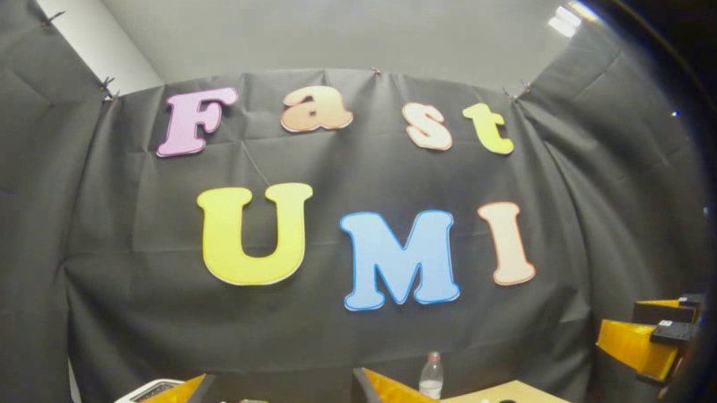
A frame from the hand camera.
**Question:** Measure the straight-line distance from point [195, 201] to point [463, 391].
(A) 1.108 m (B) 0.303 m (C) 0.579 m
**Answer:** A

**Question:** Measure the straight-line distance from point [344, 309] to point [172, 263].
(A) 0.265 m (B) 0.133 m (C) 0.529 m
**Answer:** C

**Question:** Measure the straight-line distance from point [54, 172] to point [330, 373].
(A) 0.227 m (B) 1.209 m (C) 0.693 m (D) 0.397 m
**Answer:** B

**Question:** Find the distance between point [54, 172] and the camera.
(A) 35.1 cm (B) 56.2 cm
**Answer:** B

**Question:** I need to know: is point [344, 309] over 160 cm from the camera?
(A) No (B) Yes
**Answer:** A

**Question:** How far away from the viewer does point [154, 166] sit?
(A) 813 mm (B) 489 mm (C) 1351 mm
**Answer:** A

